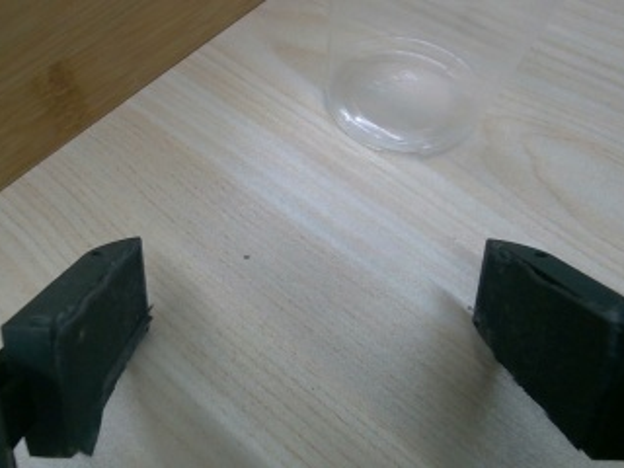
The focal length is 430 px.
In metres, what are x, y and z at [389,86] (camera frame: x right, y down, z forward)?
(0.024, -0.046, 0.135)

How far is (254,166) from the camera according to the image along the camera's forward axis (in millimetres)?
124

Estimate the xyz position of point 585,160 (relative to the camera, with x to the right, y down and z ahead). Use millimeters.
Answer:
(82, -22, 134)

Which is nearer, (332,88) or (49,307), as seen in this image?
(49,307)

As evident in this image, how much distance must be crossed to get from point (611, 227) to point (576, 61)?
6.9cm

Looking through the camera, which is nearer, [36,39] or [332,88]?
[36,39]

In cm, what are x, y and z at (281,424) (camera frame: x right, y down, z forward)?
(-0.7, 4.1, 9.1)

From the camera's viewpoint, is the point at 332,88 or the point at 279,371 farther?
the point at 332,88

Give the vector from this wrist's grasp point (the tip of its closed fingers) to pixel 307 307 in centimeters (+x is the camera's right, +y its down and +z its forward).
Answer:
(0.0, 1.2, -0.8)

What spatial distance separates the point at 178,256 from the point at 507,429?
86 mm

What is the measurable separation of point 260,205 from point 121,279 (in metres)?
0.051

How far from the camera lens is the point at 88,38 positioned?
0.363 ft

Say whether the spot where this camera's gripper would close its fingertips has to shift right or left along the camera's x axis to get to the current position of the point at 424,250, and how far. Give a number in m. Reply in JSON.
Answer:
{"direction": "right", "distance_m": 0.030}

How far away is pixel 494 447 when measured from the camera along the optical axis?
0.092 metres

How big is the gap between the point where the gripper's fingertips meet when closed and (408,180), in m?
0.039

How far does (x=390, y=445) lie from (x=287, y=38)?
0.441 feet

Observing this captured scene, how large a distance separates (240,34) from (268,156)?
0.191 ft

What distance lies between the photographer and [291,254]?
0.111 m

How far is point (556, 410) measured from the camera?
0.071 metres

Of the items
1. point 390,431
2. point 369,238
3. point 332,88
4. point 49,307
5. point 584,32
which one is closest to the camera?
point 49,307

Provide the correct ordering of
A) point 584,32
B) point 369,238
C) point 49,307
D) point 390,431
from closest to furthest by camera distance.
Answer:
1. point 49,307
2. point 390,431
3. point 369,238
4. point 584,32

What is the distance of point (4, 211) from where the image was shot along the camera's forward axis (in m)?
0.110

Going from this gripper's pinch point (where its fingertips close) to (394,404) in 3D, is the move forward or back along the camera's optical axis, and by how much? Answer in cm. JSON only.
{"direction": "back", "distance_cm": 1.9}

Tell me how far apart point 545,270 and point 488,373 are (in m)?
0.035

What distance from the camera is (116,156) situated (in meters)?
0.122

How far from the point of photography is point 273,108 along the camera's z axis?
0.447 feet

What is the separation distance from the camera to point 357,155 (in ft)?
0.423
